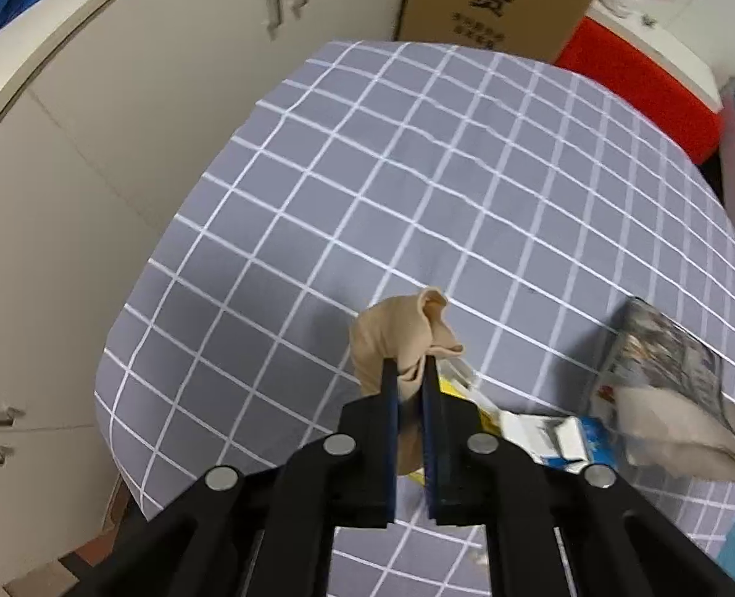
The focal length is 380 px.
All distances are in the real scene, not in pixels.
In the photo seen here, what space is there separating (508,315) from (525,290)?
21mm

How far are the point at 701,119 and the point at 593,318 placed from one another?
54.07 inches

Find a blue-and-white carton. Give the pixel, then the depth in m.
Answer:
(563, 439), 0.160 m

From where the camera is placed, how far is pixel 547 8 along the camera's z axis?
63.5 centimetres

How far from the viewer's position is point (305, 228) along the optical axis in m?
0.23

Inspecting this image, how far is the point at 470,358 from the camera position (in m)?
0.22

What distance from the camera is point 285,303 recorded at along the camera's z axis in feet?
0.71

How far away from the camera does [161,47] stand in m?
0.32

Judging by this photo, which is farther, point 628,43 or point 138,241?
point 628,43

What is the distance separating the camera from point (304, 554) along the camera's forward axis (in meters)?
0.05

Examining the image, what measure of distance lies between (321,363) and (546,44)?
0.99 meters

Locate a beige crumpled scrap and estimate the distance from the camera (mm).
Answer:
[402, 337], 113 mm

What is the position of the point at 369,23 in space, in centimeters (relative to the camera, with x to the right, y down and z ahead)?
(-1.3, -69.0, 77.4)

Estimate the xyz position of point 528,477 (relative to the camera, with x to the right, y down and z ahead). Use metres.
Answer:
(0.031, 0.036, 0.065)

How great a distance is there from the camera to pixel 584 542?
0.170ft

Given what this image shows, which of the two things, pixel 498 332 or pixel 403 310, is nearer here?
pixel 403 310

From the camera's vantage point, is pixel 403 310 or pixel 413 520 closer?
pixel 403 310

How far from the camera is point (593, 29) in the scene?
844 millimetres

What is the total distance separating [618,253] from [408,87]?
206 mm

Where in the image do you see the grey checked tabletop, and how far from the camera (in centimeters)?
(433, 183), 23.9 centimeters
